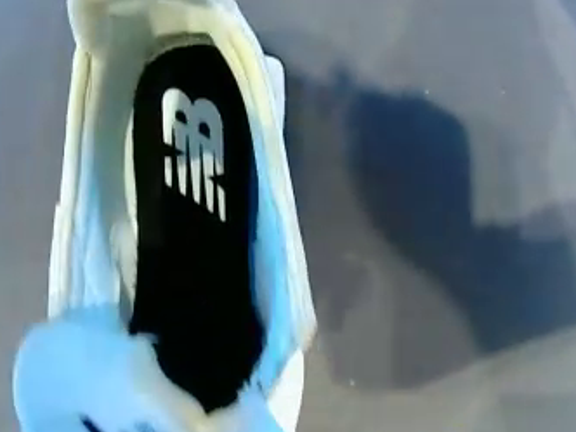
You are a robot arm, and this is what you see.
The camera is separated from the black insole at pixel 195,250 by 16 cm.
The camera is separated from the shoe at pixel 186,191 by 16 cm.
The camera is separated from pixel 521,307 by 23 cm.
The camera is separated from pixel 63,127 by 19 cm.
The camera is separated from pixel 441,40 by 21 cm.
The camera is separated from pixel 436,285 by 22 cm.
